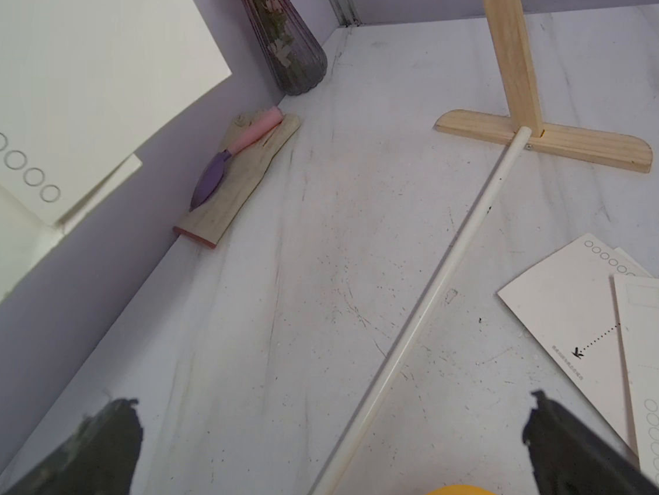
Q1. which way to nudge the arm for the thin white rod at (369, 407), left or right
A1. Right

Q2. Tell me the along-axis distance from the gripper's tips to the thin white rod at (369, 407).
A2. 6.4 in

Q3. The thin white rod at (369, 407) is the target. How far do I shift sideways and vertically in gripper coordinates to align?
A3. Right: 1.0 in, then down: 8.4 in

